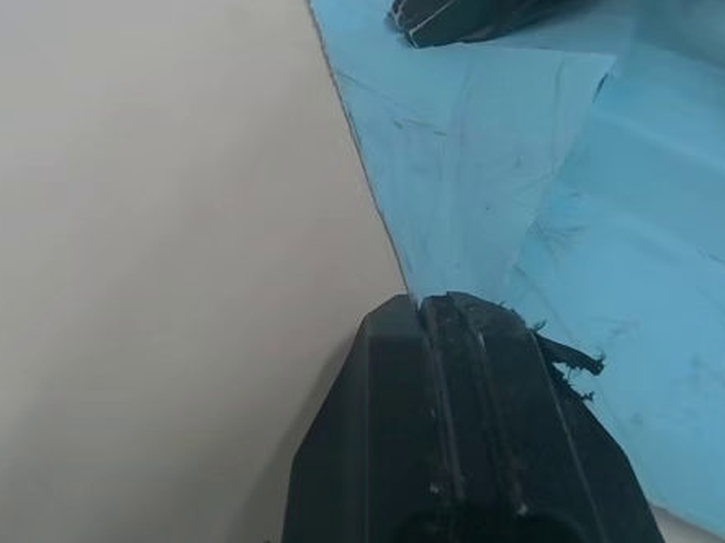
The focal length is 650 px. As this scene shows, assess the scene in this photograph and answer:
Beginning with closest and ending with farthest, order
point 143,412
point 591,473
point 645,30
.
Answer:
1. point 591,473
2. point 143,412
3. point 645,30

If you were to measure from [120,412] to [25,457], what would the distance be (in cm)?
1.2

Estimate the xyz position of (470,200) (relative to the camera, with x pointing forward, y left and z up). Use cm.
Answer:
(10.5, -1.8, 1.2)

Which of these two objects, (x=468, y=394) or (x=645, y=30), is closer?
(x=468, y=394)

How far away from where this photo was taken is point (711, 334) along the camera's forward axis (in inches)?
3.84

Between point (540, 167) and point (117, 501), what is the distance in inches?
3.19

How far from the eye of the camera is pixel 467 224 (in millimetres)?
103

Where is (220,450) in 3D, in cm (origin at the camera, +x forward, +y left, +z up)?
(8.6, 1.9, -2.4)

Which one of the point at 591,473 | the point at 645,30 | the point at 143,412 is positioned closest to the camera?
the point at 591,473

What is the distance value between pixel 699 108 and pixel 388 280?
0.070 metres

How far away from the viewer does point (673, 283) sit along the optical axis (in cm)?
10.2

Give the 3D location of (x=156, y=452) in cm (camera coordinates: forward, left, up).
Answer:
(8.5, 2.7, -2.4)

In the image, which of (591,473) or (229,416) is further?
(229,416)

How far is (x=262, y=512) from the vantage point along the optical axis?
8.4 cm

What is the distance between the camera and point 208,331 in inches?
3.70

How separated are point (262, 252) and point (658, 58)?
88mm

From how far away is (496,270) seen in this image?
0.099 m

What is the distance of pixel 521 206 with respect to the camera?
10.4cm

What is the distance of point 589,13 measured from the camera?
5.15 inches

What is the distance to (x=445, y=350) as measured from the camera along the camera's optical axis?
0.071 meters

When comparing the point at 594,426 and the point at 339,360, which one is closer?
the point at 594,426

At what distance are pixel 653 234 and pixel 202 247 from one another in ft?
0.242
